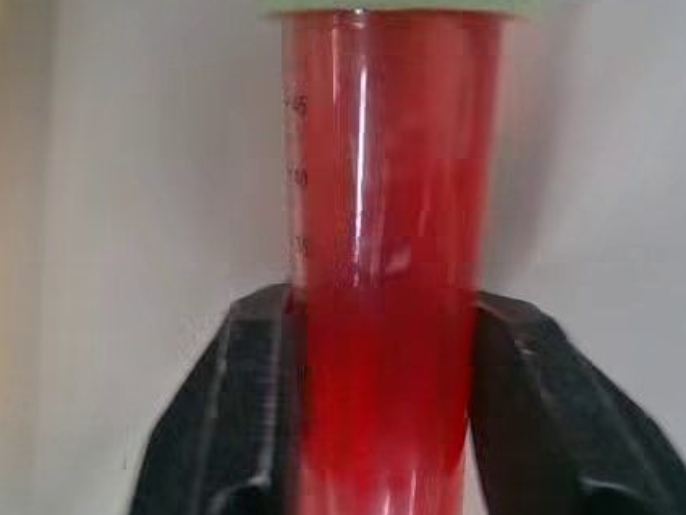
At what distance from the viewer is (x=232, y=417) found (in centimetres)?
6.6

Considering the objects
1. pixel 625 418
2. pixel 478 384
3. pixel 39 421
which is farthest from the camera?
pixel 39 421

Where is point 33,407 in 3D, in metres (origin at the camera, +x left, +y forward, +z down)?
(0.058, 0.120, 0.028)

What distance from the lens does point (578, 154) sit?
10.1 cm

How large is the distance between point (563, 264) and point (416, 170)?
0.043 m

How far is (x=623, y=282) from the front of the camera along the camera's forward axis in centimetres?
10.7

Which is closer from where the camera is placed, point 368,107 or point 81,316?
point 368,107

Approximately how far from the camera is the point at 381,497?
91 millimetres

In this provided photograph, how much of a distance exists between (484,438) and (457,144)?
4.0 centimetres

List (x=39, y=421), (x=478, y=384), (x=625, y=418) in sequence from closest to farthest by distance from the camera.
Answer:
(x=625, y=418) < (x=478, y=384) < (x=39, y=421)

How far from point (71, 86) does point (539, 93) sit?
7.5 cm

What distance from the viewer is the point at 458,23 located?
0.072 meters

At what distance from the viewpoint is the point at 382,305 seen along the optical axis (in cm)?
8.0

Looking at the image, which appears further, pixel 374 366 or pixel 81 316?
pixel 81 316

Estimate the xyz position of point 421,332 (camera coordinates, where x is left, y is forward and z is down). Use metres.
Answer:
(-0.010, 0.082, 0.009)

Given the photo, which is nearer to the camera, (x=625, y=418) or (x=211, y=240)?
(x=625, y=418)

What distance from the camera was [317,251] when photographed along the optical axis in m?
0.081

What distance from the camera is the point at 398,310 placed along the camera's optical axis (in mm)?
80

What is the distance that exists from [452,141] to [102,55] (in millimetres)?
61

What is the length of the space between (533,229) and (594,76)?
0.083 ft

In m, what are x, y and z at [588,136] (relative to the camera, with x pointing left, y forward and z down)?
(-0.038, 0.100, -0.019)

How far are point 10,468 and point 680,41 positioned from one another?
14.0cm

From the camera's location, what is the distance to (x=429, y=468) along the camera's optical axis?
3.58 inches
